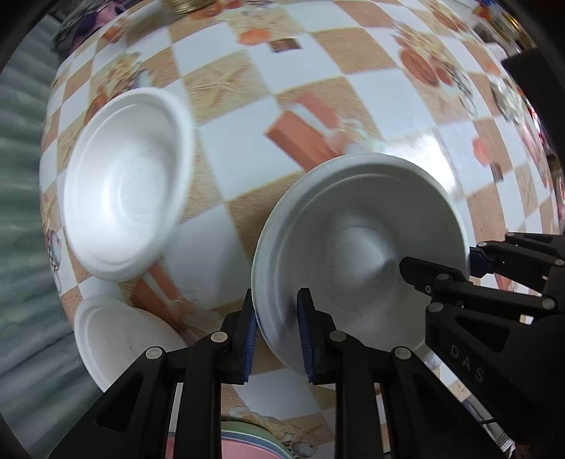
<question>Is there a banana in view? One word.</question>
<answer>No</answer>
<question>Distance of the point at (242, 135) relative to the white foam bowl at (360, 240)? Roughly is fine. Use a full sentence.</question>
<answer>The estimated distance from the point at (242, 135) to the white foam bowl at (360, 240) is 4 inches.</answer>
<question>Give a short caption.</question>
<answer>Gripper at a white bowl on a checked tablecloth</answer>
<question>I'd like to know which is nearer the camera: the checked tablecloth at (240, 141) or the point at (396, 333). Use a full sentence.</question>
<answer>When the checked tablecloth at (240, 141) and the point at (396, 333) are compared by distance to the camera, the closer is the point at (396, 333).</answer>
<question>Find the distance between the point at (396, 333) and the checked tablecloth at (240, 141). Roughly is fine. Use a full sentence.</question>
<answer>As the crow flies, the point at (396, 333) to the checked tablecloth at (240, 141) is 6 inches.</answer>
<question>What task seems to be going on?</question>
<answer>Picking up or placing a bowl</answer>
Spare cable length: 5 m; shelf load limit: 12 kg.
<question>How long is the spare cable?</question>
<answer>The spare cable is 5 m long.</answer>
